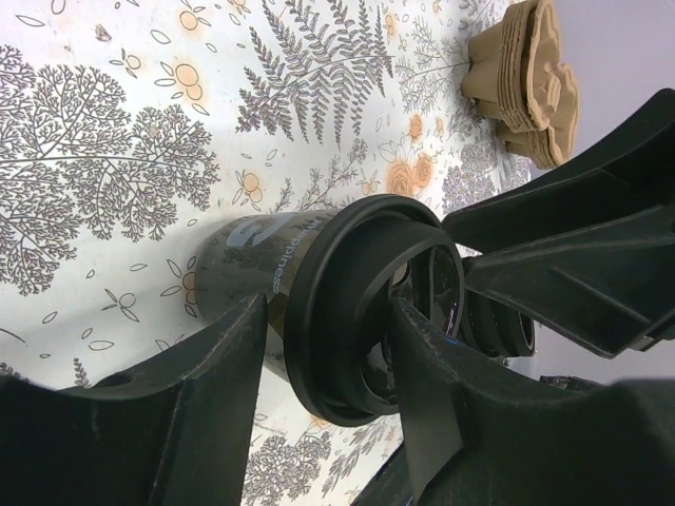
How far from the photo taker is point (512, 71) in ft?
1.159

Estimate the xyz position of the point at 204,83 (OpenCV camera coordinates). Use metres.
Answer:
(-0.060, -0.082, 0.196)

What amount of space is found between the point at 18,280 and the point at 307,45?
19.2 cm

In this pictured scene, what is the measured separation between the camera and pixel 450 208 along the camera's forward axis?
41.5 cm

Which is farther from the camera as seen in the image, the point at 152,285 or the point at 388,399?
the point at 152,285

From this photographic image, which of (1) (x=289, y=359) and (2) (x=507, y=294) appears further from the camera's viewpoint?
(2) (x=507, y=294)

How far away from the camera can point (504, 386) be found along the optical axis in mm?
70

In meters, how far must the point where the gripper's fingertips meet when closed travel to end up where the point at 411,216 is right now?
0.050

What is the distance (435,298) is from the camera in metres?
0.166

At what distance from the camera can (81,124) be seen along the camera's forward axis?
0.158m

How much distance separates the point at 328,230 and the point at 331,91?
160mm

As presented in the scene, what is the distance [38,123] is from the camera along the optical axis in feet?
0.484

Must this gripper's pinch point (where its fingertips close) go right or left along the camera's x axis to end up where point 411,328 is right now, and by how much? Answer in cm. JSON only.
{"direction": "right", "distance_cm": 2.3}

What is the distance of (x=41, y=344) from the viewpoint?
0.511 feet

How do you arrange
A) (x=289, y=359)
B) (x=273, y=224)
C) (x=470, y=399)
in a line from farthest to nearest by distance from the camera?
(x=273, y=224) → (x=289, y=359) → (x=470, y=399)

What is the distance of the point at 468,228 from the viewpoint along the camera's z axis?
0.196 metres

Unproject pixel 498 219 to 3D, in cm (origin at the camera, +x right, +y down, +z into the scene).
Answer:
(7.9, -1.7, 19.3)

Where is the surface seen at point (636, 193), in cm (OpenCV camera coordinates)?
(14.0, -2.9, 18.6)

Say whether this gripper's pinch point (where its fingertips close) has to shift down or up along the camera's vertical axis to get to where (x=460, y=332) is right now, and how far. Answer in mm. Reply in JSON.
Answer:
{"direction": "down", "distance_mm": 44}

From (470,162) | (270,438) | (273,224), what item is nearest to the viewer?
(273,224)

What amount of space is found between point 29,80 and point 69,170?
0.106 ft

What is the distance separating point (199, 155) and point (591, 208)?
0.610 ft

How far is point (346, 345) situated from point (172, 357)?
55 mm

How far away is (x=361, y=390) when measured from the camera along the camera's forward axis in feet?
0.434

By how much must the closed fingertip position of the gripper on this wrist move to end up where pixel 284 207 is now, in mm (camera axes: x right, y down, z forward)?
(-25, -47, 94)

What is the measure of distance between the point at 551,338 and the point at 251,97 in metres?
0.729

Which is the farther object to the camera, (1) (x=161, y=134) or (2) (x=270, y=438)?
(2) (x=270, y=438)
